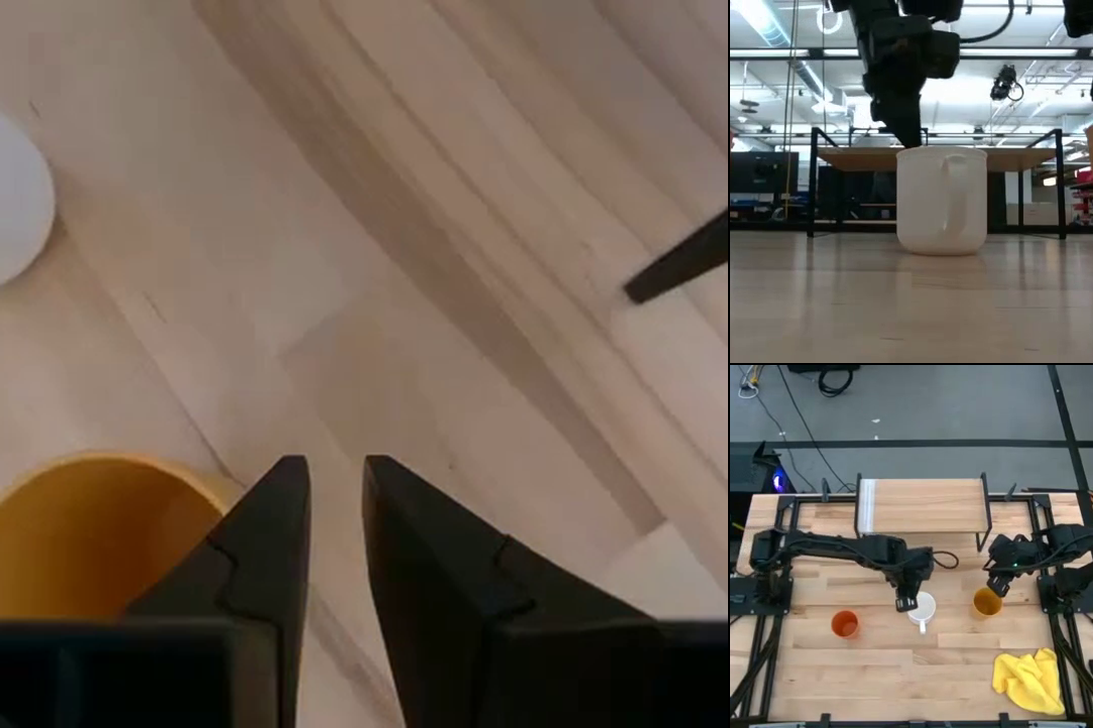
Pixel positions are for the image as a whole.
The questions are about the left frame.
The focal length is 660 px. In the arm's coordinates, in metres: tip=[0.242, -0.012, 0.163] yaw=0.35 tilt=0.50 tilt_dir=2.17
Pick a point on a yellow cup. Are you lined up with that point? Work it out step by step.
Yellow cup: at (75, 534)
Spot straight below the gripper: (364, 460)
Gap right in the image ~ -0.096 m
Gap up in the image ~ -0.024 m
Image right, in the arm's axes = (cos(yaw), sin(yaw)) = (cos(0.35), sin(0.35)) = (0.939, 0.343)
Image up, in the arm's axes = (-sin(yaw), cos(yaw)) = (-0.343, 0.939)
Move = gap right * image right + gap up * image up = -0.096 * (0.939, 0.343) + (-0.024) * (-0.343, 0.939) = (-0.082, -0.055) m
Target = tip + move = (0.242, -0.012) + (-0.082, -0.055) = (0.160, -0.067) m
Length of the move = sqrt((-0.082)**2 + (-0.055)**2) = 0.099 m
Lined up (within 0.02 m)? 0.099 >= 0.02, so no
